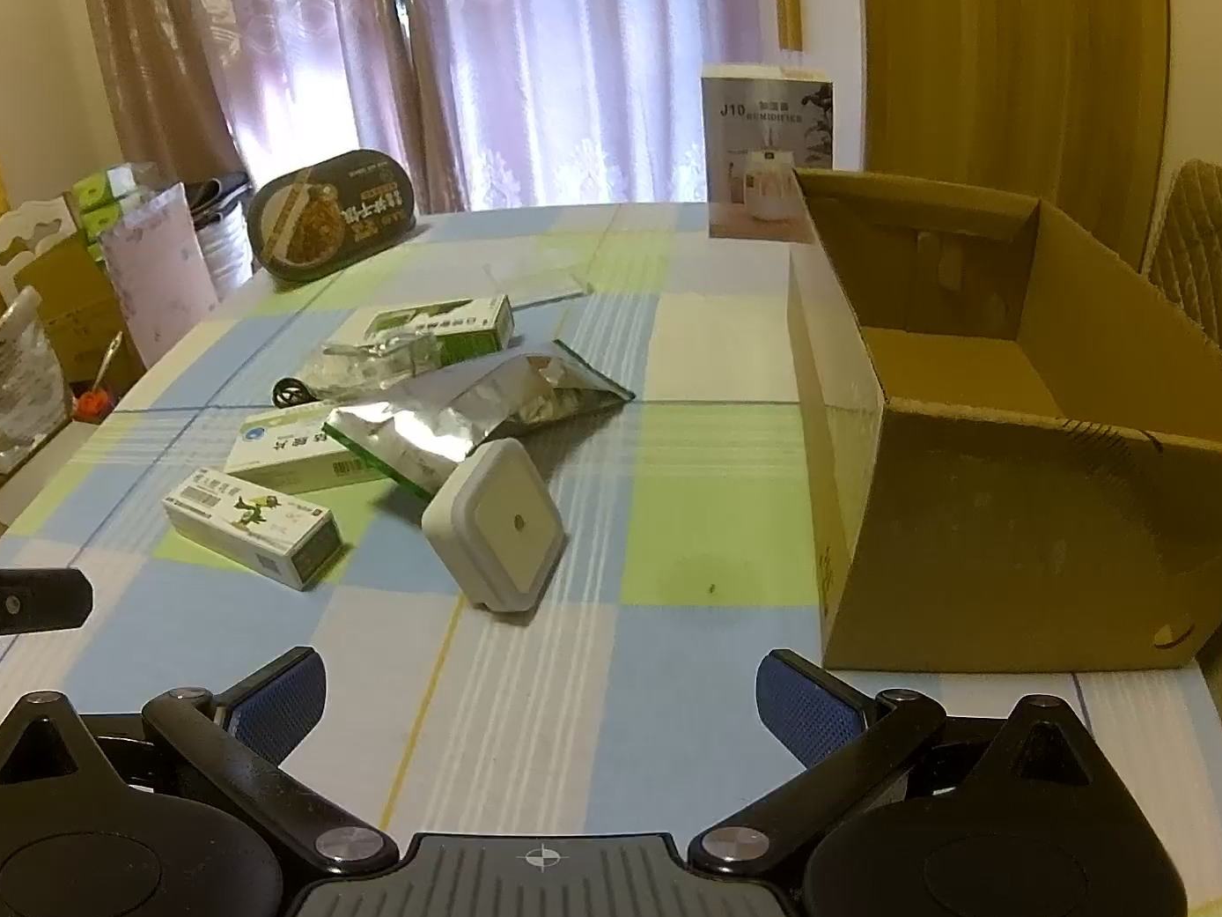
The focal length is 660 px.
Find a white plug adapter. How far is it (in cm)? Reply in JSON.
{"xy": [496, 525], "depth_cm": 28.8}
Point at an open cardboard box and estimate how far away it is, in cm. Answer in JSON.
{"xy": [984, 432], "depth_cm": 16.8}
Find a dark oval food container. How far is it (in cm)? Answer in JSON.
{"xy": [333, 225], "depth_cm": 68.4}
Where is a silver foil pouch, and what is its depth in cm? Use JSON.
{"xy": [474, 415], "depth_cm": 34.3}
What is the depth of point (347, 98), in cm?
139.7
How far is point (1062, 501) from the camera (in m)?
0.17
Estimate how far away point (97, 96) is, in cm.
141.5
